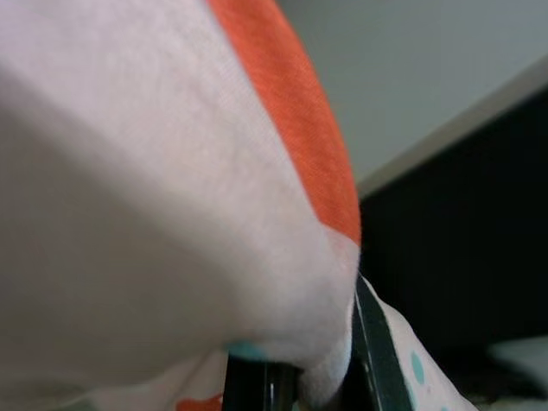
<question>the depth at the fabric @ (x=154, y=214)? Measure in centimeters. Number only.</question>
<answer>6.5</answer>
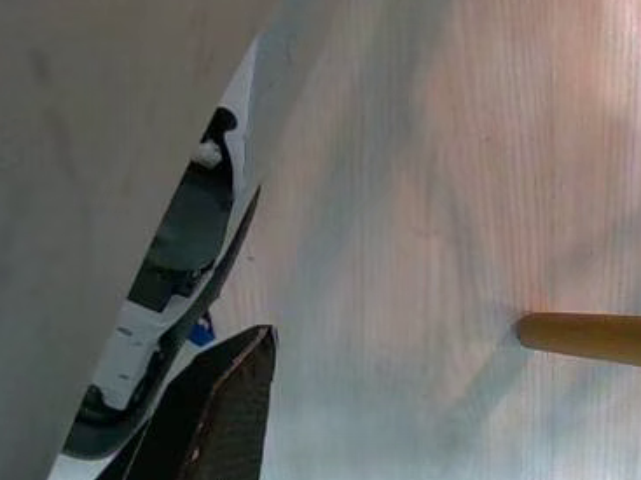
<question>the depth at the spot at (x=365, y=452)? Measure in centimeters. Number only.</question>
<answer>44.4</answer>
